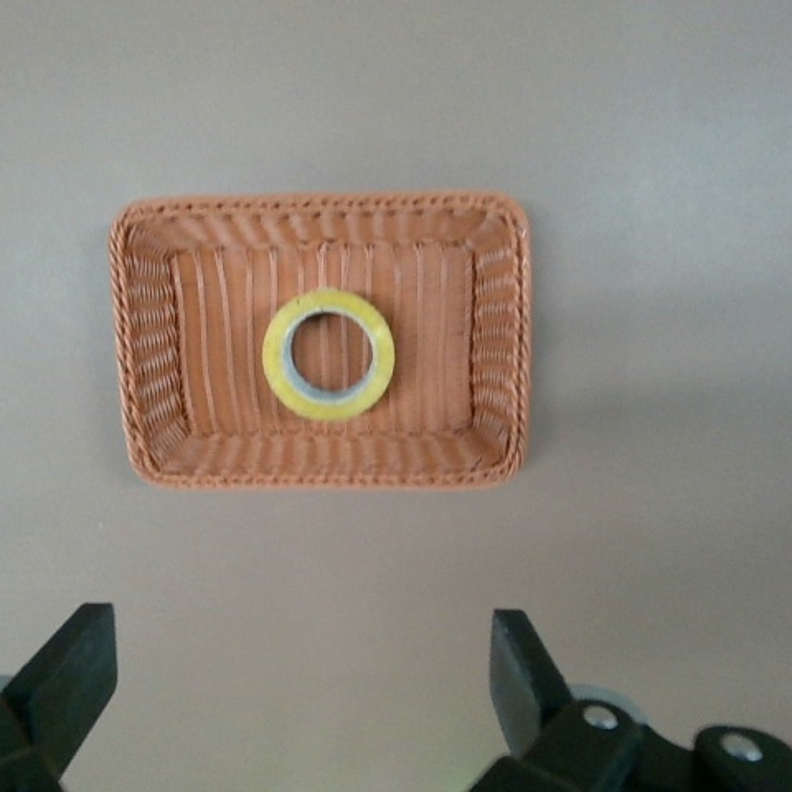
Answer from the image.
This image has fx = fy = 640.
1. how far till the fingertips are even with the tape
Approx. 0.400 meters
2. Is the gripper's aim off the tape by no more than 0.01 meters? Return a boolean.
False
